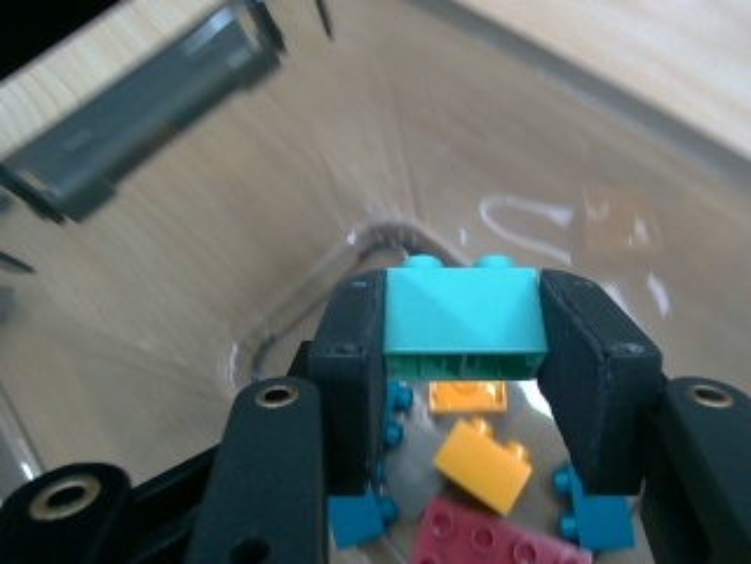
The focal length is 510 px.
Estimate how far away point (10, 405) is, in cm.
25.9
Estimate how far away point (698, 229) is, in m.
0.249
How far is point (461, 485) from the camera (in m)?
0.184
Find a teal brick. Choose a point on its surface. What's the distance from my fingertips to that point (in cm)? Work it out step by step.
Where the fingertips would meet: at (461, 311), depth: about 11.2 cm
Teal brick: at (465, 316), depth: about 9.9 cm
Forward = object depth - fingertip depth = 9.9 - 11.2 = -1.3 cm
Right of the fingertips: about 0.0 cm
Down from the fingertips: about 0.0 cm
Total distance = sqrt(forward^2 + right^2 + down^2) = sqrt((-1.3)^2 + 0.0^2 + 0.0^2) = 1.3 cm
